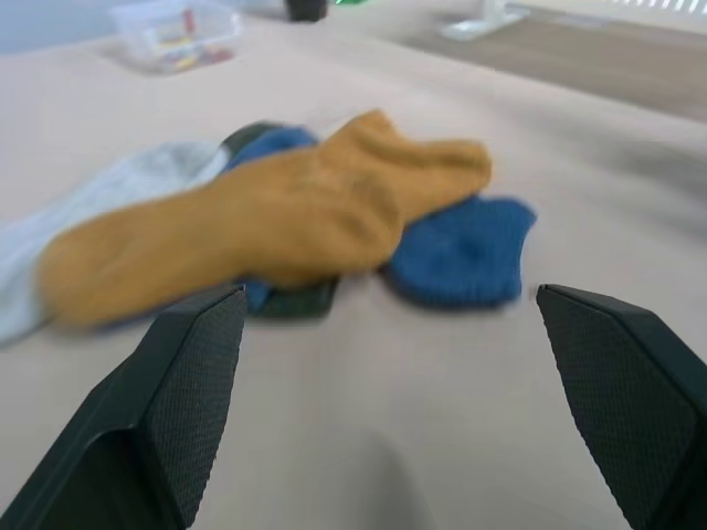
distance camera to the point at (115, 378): 0.064 m
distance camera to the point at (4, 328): 0.200 m
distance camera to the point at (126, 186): 0.279 m
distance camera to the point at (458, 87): 0.403 m
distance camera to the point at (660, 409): 0.063 m
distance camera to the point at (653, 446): 0.064 m
